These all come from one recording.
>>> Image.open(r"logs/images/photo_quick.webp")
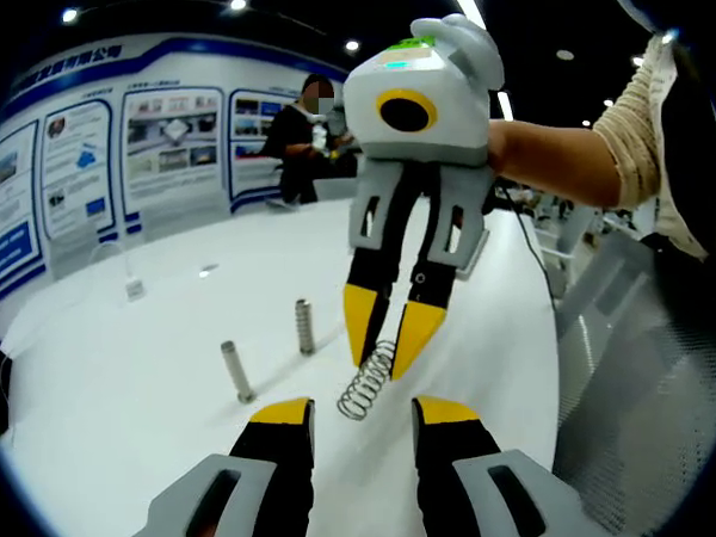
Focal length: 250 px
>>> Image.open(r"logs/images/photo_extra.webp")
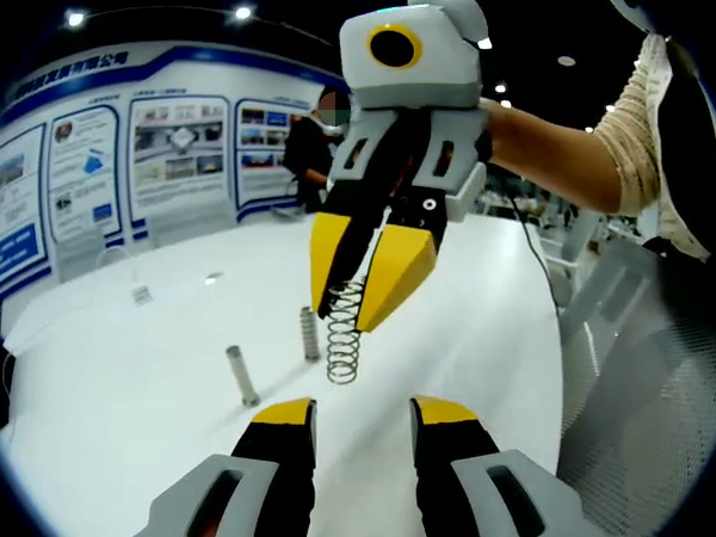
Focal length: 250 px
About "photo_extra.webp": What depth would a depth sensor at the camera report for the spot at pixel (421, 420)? 7.9 cm.
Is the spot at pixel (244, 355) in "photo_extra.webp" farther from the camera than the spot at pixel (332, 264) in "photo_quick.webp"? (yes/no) No.
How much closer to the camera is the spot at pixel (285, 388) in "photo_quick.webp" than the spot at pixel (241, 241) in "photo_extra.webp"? 58.8 cm.
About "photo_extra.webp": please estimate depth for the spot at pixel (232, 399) 18.3 cm.
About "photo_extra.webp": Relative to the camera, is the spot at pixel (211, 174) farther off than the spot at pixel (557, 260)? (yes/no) Yes.
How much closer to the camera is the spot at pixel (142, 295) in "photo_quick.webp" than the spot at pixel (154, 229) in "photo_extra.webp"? 44.0 cm.
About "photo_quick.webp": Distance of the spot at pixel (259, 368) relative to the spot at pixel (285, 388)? 4.0 cm.
